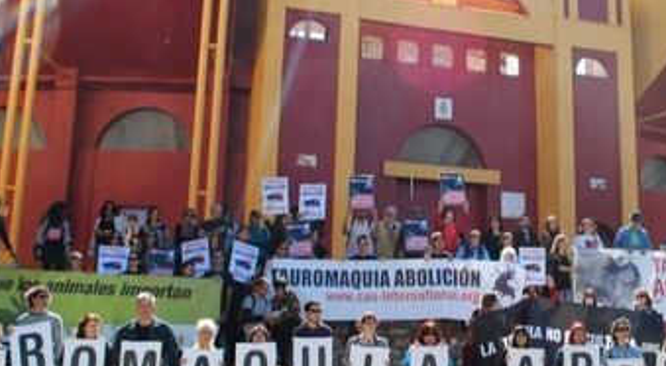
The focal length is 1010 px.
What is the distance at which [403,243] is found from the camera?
58.6 ft

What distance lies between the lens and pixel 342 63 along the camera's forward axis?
959 inches

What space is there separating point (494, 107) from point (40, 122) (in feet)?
39.0

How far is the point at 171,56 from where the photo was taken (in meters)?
26.1

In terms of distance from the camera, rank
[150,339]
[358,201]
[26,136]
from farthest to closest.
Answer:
[26,136]
[358,201]
[150,339]

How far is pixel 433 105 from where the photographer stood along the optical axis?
25547 mm

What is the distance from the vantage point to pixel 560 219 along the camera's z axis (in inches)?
978

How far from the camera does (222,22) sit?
75.7 ft

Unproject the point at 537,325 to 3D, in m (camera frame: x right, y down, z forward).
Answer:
(2.63, 1.84, 12.91)

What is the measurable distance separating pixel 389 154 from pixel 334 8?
150 inches

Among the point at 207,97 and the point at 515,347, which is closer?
the point at 515,347

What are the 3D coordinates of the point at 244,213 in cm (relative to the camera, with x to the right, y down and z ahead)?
(-215, 74, 2519)

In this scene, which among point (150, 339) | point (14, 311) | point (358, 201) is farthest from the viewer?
point (358, 201)

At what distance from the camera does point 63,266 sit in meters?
17.7

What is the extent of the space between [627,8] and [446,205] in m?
10.2

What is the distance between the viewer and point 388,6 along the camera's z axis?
2489cm

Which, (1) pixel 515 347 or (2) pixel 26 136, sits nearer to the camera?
(1) pixel 515 347

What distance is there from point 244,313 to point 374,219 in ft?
15.8

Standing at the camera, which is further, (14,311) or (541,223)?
(541,223)

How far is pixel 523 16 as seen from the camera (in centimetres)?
2589

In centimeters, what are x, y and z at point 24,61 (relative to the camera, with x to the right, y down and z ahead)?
(-760, -300, 2578)

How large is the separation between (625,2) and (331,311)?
14.5m

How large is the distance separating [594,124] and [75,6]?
43.1ft
